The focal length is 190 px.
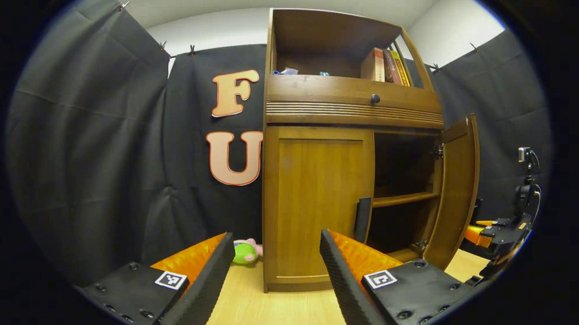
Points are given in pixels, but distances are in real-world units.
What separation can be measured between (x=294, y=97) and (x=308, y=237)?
0.423m

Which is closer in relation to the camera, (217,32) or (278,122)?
(278,122)

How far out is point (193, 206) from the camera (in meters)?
0.970

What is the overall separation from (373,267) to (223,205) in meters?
1.026

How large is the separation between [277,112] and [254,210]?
2.397 ft

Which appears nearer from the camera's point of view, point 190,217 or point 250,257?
point 250,257

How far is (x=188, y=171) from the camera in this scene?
97.7 centimetres

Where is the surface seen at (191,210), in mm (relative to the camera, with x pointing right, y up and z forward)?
(-582, -340, 955)

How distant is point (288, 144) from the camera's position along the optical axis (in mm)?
457

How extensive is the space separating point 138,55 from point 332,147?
110.4 centimetres

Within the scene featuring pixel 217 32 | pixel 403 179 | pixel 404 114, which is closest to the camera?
pixel 404 114

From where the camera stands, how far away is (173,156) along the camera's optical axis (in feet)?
2.985

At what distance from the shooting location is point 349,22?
1.849 feet

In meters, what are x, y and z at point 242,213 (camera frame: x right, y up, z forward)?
(-0.264, -0.342, 0.996)

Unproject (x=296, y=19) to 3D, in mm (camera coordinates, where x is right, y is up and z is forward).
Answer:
(50, 718, 572)

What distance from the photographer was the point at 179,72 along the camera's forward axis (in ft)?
3.121

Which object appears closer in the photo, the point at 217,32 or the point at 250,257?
the point at 250,257

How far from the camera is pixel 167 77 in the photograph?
0.914 meters

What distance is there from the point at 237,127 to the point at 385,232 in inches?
41.31

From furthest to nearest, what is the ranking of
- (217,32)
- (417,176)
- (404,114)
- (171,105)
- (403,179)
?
(217,32) → (171,105) → (403,179) → (417,176) → (404,114)

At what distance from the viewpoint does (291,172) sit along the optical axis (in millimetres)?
459

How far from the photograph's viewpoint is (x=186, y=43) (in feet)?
3.683

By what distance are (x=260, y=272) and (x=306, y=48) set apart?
1.253 metres
